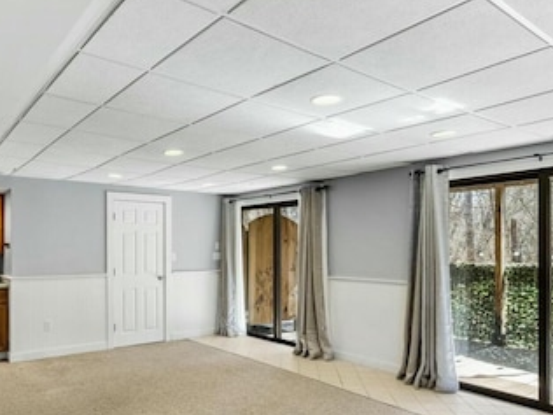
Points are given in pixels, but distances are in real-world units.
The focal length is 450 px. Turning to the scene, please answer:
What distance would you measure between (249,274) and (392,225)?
2815mm

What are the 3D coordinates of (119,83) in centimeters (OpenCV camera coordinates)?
(-86, -67, 240)

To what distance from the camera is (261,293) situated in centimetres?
730

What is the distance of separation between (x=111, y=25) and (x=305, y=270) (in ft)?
15.3

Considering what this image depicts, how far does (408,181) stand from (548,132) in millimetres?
1469

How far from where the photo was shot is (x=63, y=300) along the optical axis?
5428 mm

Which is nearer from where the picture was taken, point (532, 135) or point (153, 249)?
point (532, 135)

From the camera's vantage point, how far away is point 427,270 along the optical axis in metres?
4.81

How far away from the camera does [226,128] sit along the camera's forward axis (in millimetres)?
3392

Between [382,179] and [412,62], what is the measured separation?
3.17 meters

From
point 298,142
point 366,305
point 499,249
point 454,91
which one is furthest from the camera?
point 366,305

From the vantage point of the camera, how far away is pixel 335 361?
5687 millimetres

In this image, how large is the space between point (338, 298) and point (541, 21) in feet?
13.9

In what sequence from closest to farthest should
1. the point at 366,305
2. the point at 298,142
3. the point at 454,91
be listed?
1. the point at 454,91
2. the point at 298,142
3. the point at 366,305

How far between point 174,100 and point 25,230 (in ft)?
12.0

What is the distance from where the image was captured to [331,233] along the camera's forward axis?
6.01 m

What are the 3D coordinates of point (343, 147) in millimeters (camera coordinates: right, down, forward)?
(544, -502, 4212)

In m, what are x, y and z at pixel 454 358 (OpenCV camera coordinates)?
(1.70, 1.52, 4.71)

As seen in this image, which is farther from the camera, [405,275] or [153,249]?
[153,249]

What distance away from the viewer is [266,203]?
22.9 ft

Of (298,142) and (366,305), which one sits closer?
(298,142)

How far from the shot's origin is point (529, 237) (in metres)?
4.51

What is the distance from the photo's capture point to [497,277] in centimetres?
467
